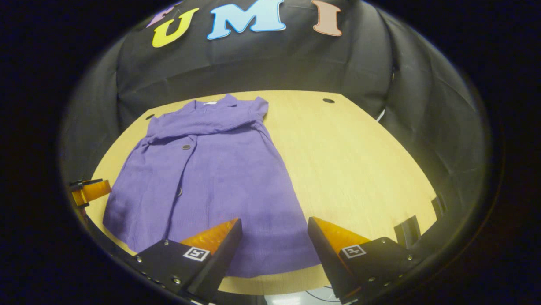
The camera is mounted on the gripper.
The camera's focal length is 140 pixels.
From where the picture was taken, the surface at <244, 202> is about eighteen centimetres away.
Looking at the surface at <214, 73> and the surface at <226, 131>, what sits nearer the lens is the surface at <226, 131>.
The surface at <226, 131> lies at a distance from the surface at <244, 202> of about twenty-one centimetres.
